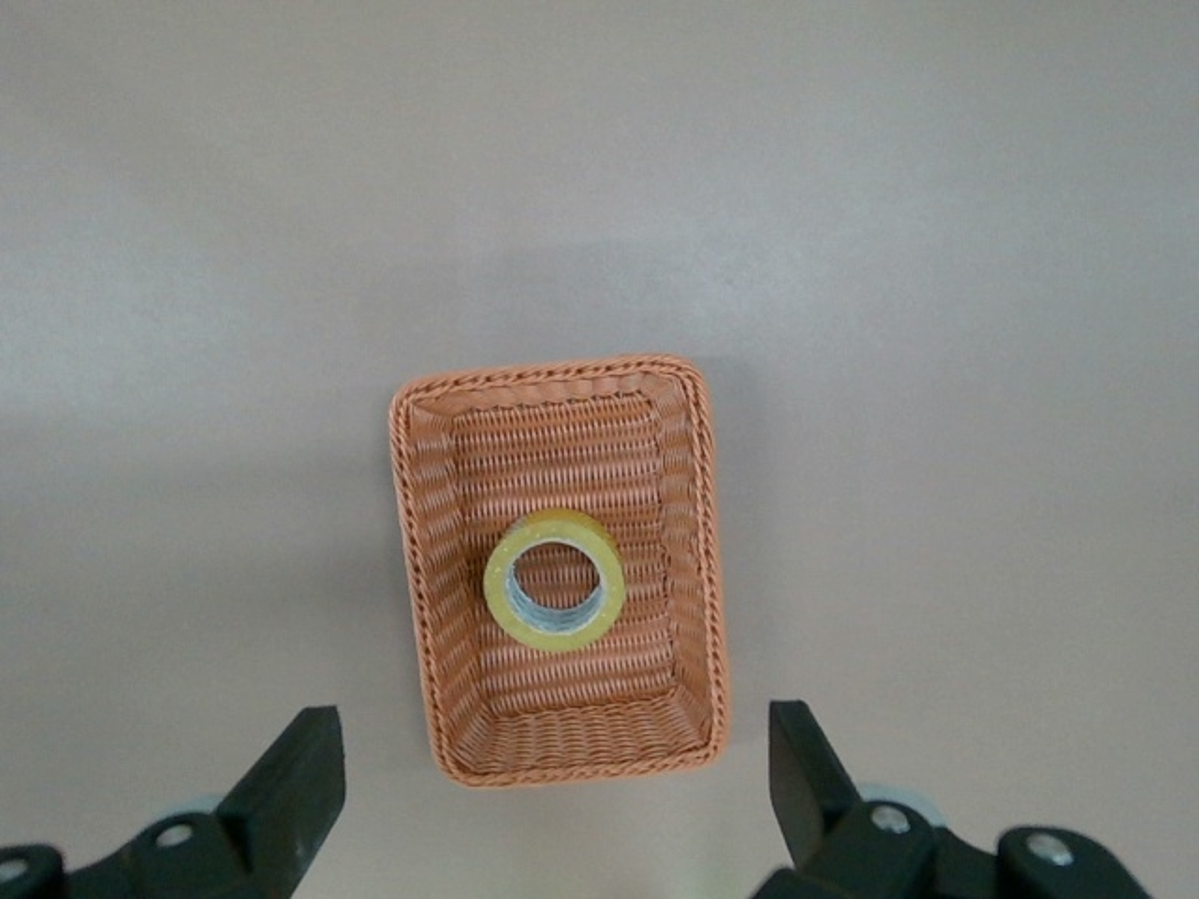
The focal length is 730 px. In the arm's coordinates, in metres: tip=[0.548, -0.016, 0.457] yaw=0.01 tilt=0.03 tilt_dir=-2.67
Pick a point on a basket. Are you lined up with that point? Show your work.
Basket: pixel (606, 439)
Spot straight below the gripper: (601, 453)
Offset right in the picture ~ 0.003 m
Offset up in the picture ~ 0.012 m
Picture right, in the arm's axes = (cos(yaw), sin(yaw)) = (cos(0.01), sin(0.01)) = (1.000, 0.010)
Picture up, in the arm's axes = (-sin(yaw), cos(yaw)) = (-0.010, 1.000)
Move = offset right * picture right + offset up * picture up = 0.003 * (1.000, 0.010) + 0.012 * (-0.010, 1.000) = (0.003, 0.012) m
Goal = tip + move = (0.548, -0.016) + (0.003, 0.012) = (0.551, -0.004) m
Distance to move = sqrt(0.003**2 + 0.012**2) = 0.012 m
Lined up (within 0.02 m)? 0.012 < 0.02, so yes
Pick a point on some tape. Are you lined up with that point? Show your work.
Tape: pixel (547, 628)
Spot straight below the gripper: (601, 453)
Offset right in the picture ~ -0.045 m
Offset up in the picture ~ -0.141 m
Picture right, in the arm's axes = (cos(yaw), sin(yaw)) = (cos(0.01), sin(0.01)) = (1.000, 0.010)
Picture up, in the arm's axes = (-sin(yaw), cos(yaw)) = (-0.010, 1.000)
Move = offset right * picture right + offset up * picture up = -0.045 * (1.000, 0.010) + (-0.141) * (-0.010, 1.000) = (-0.044, -0.141) m
Goal = tip + move = (0.548, -0.016) + (-0.044, -0.141) = (0.504, -0.157) m
Distance to move = sqrt((-0.044)**2 + (-0.141)**2) = 0.148 m
Lined up (within 0.02 m)? 0.148 >= 0.02, so no
